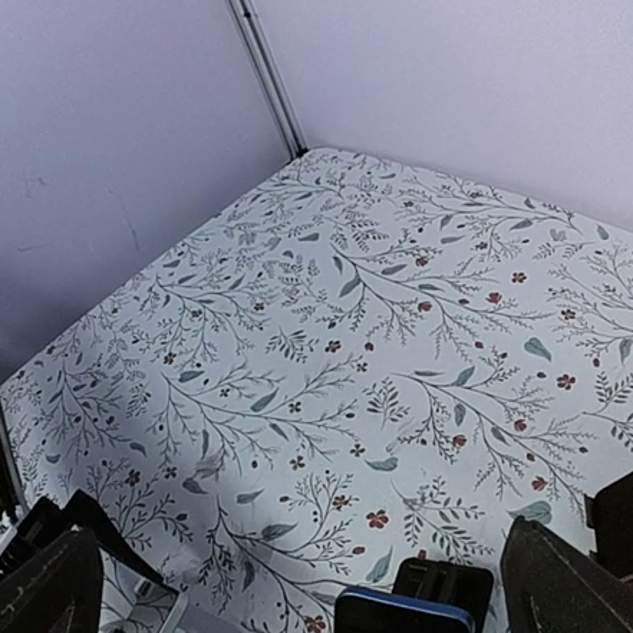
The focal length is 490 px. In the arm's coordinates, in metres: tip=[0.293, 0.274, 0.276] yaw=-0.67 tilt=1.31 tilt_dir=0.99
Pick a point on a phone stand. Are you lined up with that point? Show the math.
Phone stand: pixel (460, 586)
Where the gripper would land if lowered straight down: below the image
Gap right in the image ≈ 0.031 m
Gap up in the image ≈ 0.050 m
Image right, in the arm's axes = (cos(yaw), sin(yaw)) = (cos(-0.67), sin(-0.67)) = (0.784, -0.621)
Image up, in the arm's axes = (-sin(yaw), cos(yaw)) = (0.621, 0.784)
Move = gap right × image right + gap up × image up = 0.031 × (0.784, -0.621) + 0.050 × (0.621, 0.784) = (0.055, 0.020) m
Target = tip + move = (0.293, 0.274) + (0.055, 0.020) = (0.348, 0.294) m
Distance to move = √(0.055² + 0.020²) = 0.059 m
Lined up (within 0.02 m)? 0.059 ≥ 0.02, so no
